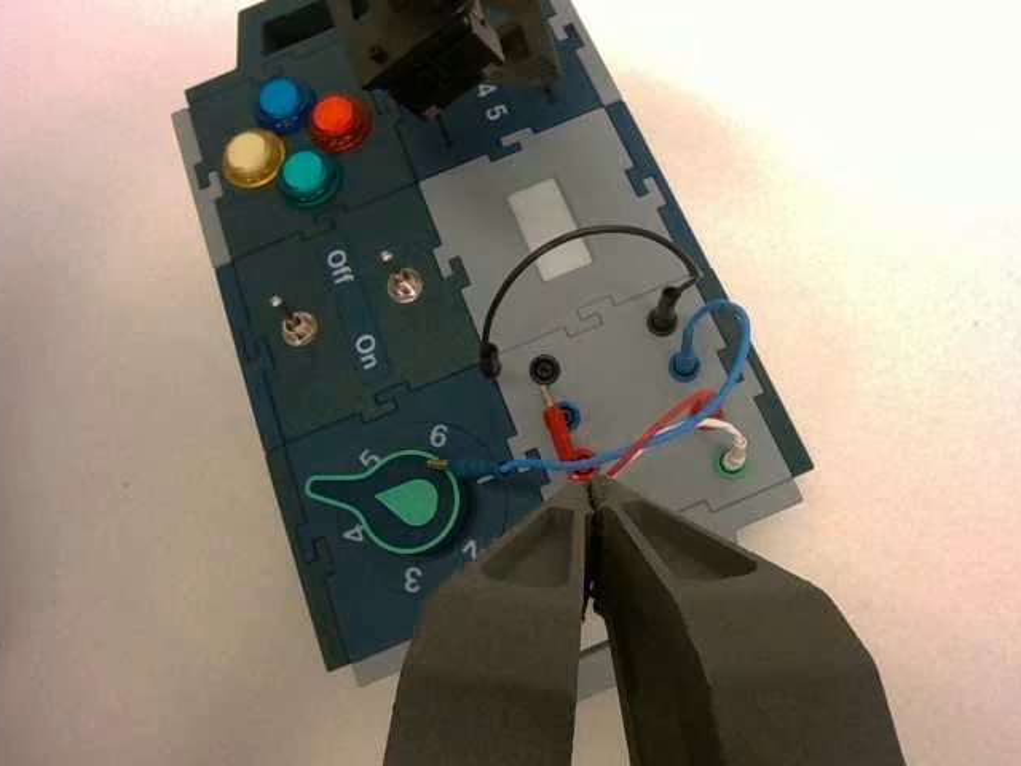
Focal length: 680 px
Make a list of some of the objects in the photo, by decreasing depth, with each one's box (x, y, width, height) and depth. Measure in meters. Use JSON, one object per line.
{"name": "blue push button", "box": [257, 77, 59, 59], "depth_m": 0.341}
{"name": "yellow push button", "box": [222, 129, 64, 61], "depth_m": 0.335}
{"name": "blue push button", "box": [279, 150, 64, 57], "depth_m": 0.328}
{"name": "black plastic part", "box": [528, 354, 34, 32], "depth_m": 0.299}
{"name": "black plastic part", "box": [648, 286, 35, 51], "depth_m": 0.293}
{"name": "black cable", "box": [480, 225, 220, 153], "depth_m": 0.292}
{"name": "black plastic part", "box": [479, 343, 24, 37], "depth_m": 0.285}
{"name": "green push button", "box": [375, 479, 64, 48], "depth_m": 0.270}
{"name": "black plastic part", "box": [327, 0, 176, 116], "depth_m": 0.204}

